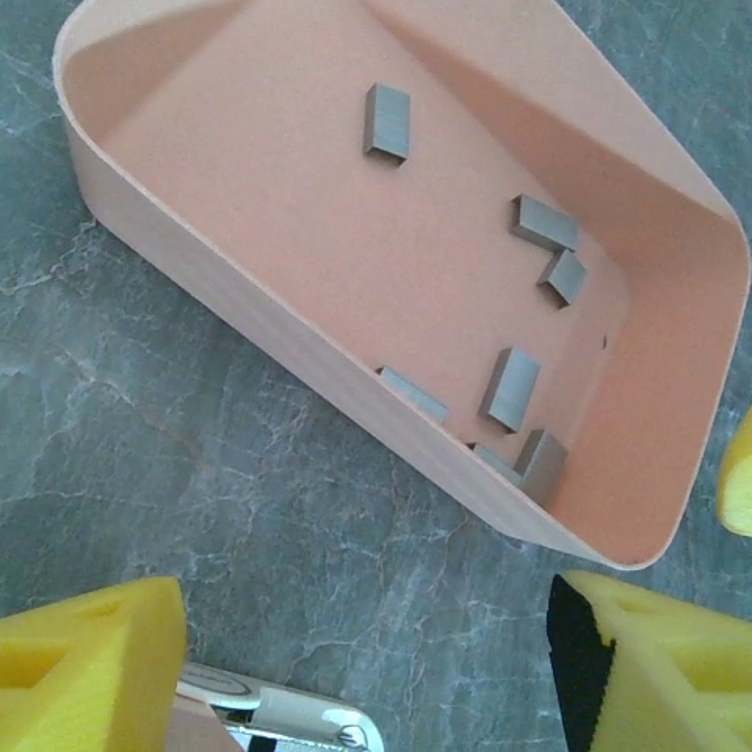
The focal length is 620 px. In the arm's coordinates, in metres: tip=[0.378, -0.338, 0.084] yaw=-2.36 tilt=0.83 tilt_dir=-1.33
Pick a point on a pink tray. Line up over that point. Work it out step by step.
Pink tray: at (216, 113)
Where the gripper would land: (236, 577)
Offset right in the picture ≈ -0.012 m
Offset up in the picture ≈ 0.123 m
Picture right, in the arm's axes = (cos(yaw), sin(yaw)) = (cos(-2.36), sin(-2.36)) = (-0.710, -0.704)
Picture up, in the arm's axes = (-sin(yaw), cos(yaw)) = (0.704, -0.710)
Move = offset right × picture right + offset up × picture up = -0.012 × (-0.710, -0.704) + 0.123 × (0.704, -0.710) = (0.095, -0.079) m
Goal = tip + move = (0.378, -0.338) + (0.095, -0.079) = (0.473, -0.417) m
Distance to move = √(0.095² + (-0.079)²) = 0.124 m
Lined up already (within 0.02 m)? 0.124 ≥ 0.02, so no
